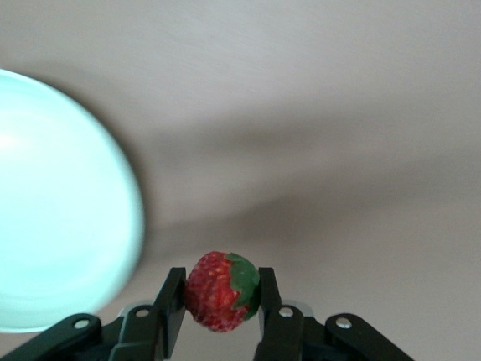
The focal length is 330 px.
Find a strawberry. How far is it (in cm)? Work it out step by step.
Position in the image: (220, 295)
Edge pixels: (220, 331), (222, 253)
Size in pixels = √((222 − 220)² + (331 − 253)²) = 78 px
Actual size ≈ 3.2 cm
Distance = focal length × actual size / size in pixels = 330 × 3.2 / 78 = 13.5 cm
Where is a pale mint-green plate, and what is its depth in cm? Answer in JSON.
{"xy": [57, 220], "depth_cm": 24.7}
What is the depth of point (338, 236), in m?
0.252
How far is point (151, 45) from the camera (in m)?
0.223
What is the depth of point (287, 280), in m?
0.262
